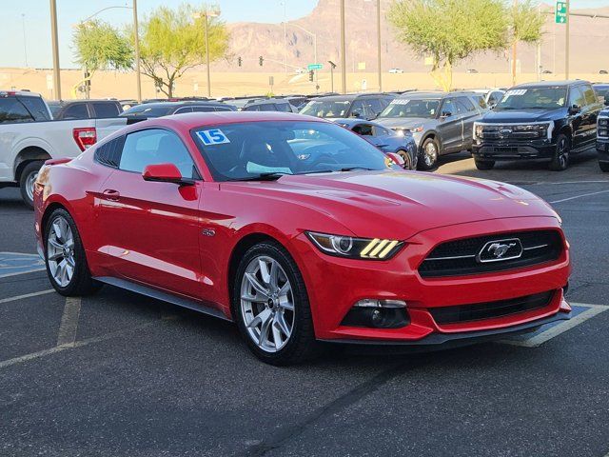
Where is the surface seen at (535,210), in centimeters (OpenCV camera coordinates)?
(139, -11, 557)

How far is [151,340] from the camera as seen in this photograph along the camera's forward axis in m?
6.26

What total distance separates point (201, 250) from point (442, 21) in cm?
4953

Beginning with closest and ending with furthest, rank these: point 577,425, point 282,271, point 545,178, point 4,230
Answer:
point 577,425
point 282,271
point 4,230
point 545,178

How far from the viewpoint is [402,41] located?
5503cm

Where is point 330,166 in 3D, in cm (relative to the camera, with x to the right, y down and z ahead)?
(18, -44, 649)

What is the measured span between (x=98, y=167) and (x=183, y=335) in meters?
1.78

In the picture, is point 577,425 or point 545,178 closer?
point 577,425

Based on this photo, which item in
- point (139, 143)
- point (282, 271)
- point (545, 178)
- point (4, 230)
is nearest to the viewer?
point (282, 271)

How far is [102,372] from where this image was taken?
5.52 metres

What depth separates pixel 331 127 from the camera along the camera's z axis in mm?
7129

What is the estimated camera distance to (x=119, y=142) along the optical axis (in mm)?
7301

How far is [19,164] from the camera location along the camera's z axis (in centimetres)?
1512

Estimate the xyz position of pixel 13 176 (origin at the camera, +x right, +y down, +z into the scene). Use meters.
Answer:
(-4.79, -0.85, 15.16)

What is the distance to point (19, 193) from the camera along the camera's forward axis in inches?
723

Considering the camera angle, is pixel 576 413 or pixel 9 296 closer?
pixel 576 413

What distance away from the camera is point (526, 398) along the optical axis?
4.77m

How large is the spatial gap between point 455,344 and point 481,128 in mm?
15537

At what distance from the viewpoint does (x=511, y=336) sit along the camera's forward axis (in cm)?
540

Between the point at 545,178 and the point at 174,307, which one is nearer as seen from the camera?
the point at 174,307

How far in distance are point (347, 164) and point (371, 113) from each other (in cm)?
1795

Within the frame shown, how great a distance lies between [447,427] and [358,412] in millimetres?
491

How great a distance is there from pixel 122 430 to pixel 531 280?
95.1 inches
